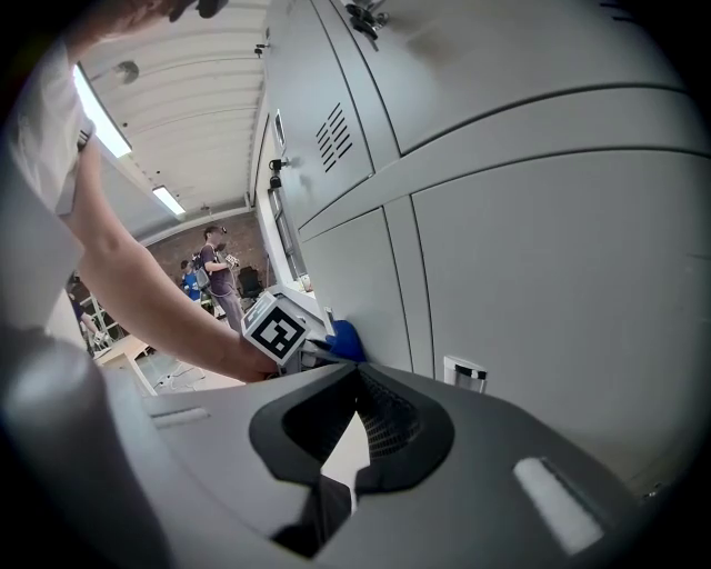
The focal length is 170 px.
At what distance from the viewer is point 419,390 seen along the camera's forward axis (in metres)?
0.07

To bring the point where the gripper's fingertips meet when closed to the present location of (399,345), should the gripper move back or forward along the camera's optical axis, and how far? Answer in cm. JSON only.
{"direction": "forward", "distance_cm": 8.8}

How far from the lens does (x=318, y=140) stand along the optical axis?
0.590ft

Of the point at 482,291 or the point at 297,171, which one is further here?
the point at 297,171

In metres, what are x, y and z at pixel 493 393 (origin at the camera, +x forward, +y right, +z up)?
(0.104, 0.116, -0.095)

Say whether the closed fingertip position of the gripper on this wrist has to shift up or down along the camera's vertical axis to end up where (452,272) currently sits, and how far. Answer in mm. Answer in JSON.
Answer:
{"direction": "up", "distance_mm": 60}

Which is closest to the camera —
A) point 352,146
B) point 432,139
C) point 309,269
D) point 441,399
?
point 441,399

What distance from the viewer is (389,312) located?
189mm

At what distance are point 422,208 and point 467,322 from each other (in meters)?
0.09

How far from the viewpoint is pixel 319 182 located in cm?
21.3

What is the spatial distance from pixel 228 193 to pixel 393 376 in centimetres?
482.2

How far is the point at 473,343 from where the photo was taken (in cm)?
11.2

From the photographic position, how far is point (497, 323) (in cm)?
9.3

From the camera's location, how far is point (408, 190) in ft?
0.38

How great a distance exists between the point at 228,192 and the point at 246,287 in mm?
2309

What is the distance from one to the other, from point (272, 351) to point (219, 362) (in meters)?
0.08

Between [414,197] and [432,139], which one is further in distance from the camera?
[414,197]

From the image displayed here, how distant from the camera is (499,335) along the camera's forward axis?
0.306 ft

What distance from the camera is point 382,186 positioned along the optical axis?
134mm

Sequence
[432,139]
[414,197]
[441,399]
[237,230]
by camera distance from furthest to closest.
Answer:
[237,230] > [414,197] > [432,139] > [441,399]

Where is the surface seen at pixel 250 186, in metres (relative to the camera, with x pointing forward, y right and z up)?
(3.072, -2.379, 2.161)

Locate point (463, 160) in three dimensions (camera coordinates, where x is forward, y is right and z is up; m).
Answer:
(0.077, 0.063, 0.073)

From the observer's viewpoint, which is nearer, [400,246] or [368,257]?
[400,246]

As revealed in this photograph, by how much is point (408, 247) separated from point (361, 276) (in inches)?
3.32

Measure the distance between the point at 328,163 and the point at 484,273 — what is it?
0.20 metres

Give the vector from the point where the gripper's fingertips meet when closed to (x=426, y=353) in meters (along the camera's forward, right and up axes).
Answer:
(0.054, 0.079, -0.021)

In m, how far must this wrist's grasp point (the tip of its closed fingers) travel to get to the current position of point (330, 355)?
0.17
